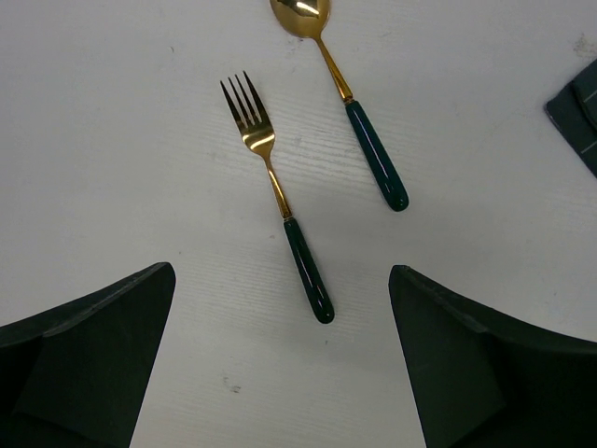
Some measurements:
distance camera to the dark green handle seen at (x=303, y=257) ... 270 mm
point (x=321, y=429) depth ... 295 mm
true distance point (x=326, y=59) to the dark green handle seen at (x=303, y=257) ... 143 mm
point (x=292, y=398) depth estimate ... 294 mm
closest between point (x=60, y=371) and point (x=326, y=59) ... point (x=60, y=371)
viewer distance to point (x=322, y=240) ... 276 mm
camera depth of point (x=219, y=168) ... 276 mm
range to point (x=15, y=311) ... 307 mm
